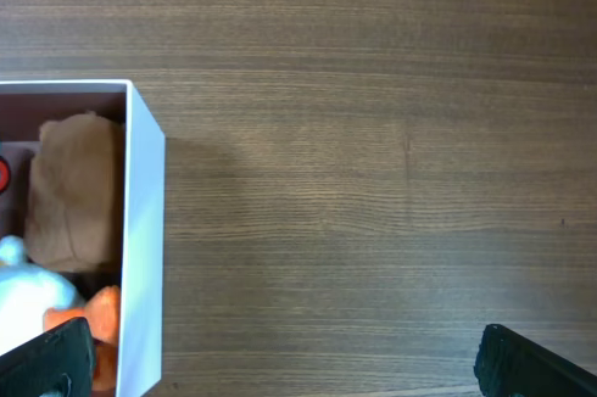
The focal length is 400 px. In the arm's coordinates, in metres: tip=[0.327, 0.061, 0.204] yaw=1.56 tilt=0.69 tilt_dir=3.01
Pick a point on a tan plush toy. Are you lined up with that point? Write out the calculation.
Tan plush toy: pixel (74, 193)
Spot straight below the gripper: (266, 310)
Error right in the picture ≈ -0.118 m
Error up in the picture ≈ 0.070 m
Picture right, in the arm's axes = (cos(yaw), sin(yaw)) = (cos(1.56), sin(1.56)) = (0.011, 1.000)
Picture up, in the arm's axes = (-sin(yaw), cos(yaw)) = (-1.000, 0.011)
Move = error right × picture right + error up × picture up = -0.118 × (0.011, 1.000) + 0.070 × (-1.000, 0.011) = (-0.071, -0.117) m
New position = tip + move = (0.327, 0.061) + (-0.071, -0.117) = (0.256, -0.056) m
Distance to move = √((-0.071)² + (-0.117)²) = 0.137 m
Lined up (within 0.02 m)? 0.137 ≥ 0.02, so no
